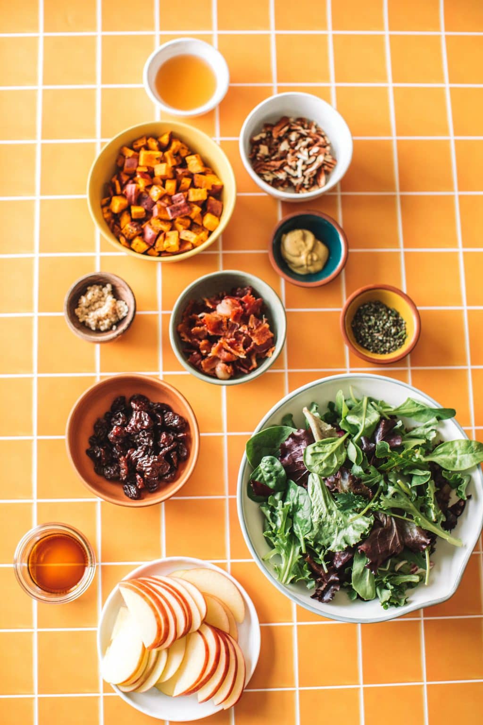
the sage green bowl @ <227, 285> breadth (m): 0.114
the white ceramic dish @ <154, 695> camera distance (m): 0.872
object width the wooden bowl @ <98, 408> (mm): 131
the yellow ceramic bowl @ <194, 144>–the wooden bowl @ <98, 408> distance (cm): 28.4
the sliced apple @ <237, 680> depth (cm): 86.1
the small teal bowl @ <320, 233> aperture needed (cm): 7.7
